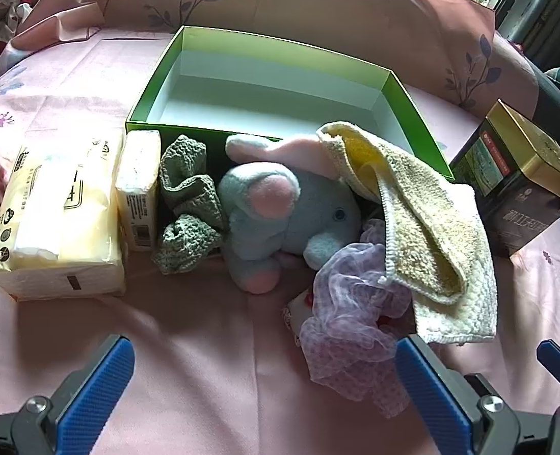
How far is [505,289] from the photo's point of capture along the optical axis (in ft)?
0.97

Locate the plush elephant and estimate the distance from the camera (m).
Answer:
(283, 221), 0.180 m

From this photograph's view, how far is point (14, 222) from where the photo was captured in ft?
0.46

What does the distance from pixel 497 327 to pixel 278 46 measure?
0.40 metres

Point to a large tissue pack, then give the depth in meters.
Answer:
(57, 215), 0.150 meters

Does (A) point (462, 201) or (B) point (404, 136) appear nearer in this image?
(A) point (462, 201)

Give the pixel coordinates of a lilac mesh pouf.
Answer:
(343, 323)

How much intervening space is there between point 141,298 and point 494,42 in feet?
2.69

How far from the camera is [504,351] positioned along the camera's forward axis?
9.54 inches

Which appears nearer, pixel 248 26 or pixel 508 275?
pixel 508 275

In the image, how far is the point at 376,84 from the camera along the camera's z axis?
1.243 feet

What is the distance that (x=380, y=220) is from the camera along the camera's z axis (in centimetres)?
18.1

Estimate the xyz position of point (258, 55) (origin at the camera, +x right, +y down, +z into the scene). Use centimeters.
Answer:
(-2.5, -21.2, 34.3)

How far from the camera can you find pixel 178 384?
0.17 metres

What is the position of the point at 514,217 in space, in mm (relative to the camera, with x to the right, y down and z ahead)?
(247, -15, 260)

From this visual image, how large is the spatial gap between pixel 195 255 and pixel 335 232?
88mm

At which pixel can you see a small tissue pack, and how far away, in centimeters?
[137,186], 16.4 centimeters

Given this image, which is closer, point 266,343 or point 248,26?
point 266,343

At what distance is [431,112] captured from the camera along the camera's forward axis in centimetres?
49.3

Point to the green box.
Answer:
(283, 84)

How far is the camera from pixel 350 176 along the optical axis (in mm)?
187

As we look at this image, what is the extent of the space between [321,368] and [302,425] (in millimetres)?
55
